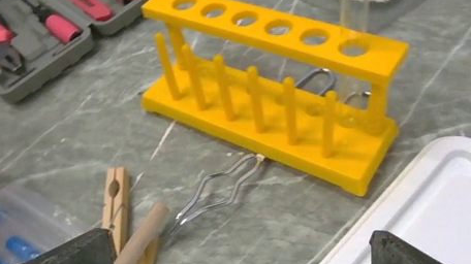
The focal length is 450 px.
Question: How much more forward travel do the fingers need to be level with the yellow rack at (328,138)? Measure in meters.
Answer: Approx. 0.169 meters

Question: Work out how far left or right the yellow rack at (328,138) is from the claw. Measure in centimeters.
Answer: Right: 6.2 centimeters

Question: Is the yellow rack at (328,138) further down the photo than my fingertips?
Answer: No

